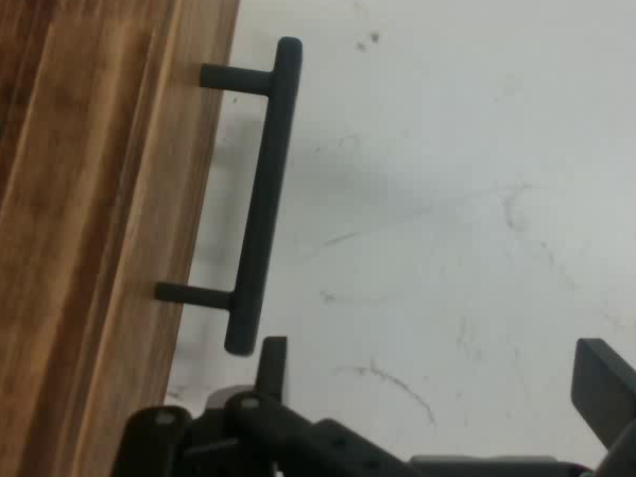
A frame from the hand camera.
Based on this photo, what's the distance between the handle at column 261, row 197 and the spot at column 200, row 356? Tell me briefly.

Close to 115 mm.

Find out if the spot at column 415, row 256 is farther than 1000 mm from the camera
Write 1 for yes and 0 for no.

0

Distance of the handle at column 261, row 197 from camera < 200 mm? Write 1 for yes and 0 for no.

0

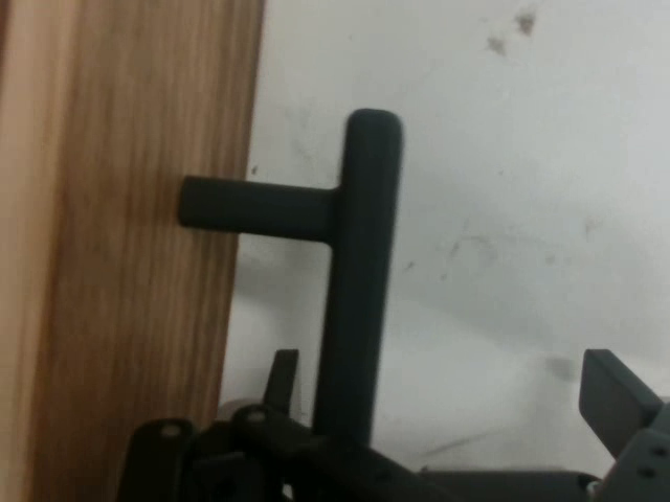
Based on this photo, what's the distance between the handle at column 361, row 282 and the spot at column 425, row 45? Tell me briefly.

Close to 113 mm.

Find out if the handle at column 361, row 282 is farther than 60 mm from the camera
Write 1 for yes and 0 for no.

1

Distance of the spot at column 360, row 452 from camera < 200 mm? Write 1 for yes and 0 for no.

1

